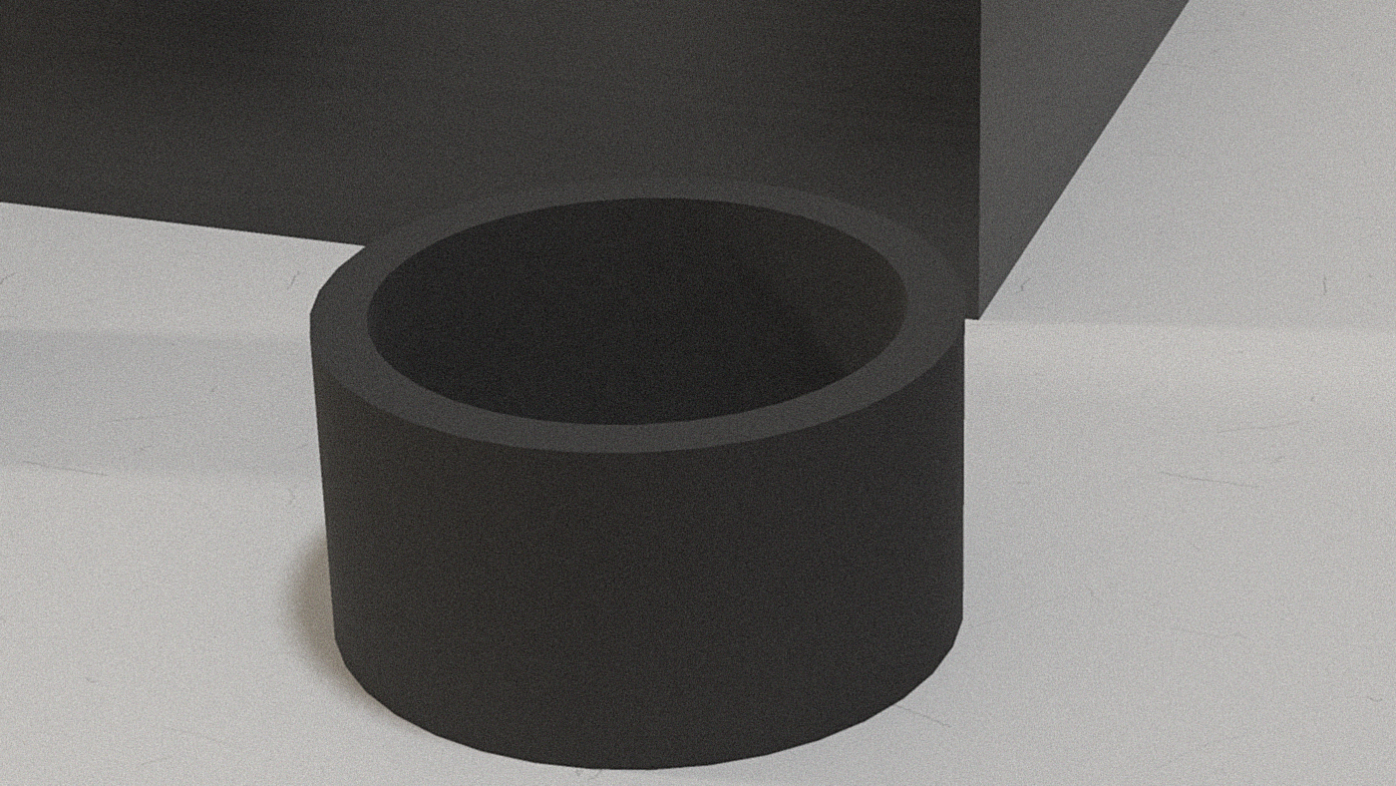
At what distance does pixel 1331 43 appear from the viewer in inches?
28.39

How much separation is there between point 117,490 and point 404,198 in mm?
99

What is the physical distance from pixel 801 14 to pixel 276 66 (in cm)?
10.0

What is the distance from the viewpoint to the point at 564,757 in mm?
482

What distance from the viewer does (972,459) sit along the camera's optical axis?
0.561 meters

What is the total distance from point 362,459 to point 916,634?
8.1 centimetres

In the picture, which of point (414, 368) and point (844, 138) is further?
point (844, 138)

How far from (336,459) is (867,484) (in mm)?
74

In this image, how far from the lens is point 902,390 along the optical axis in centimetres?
47.6

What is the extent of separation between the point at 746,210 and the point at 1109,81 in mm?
168

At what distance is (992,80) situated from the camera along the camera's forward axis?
596mm

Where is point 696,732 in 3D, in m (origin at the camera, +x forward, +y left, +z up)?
(0.480, 0.000, -0.046)

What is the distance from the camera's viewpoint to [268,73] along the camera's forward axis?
0.634 m

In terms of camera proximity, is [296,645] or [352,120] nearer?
[296,645]

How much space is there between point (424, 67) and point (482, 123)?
14mm

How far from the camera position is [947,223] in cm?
60.1

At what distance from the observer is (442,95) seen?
2.047ft

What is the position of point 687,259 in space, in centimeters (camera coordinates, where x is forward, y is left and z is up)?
(54.0, 0.2, 2.0)

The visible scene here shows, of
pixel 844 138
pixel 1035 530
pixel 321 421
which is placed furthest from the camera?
pixel 844 138

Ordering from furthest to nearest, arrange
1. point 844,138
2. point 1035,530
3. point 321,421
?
point 844,138 → point 1035,530 → point 321,421

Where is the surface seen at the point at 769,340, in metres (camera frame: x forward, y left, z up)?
(0.541, -0.011, 0.008)

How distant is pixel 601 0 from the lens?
0.605 metres
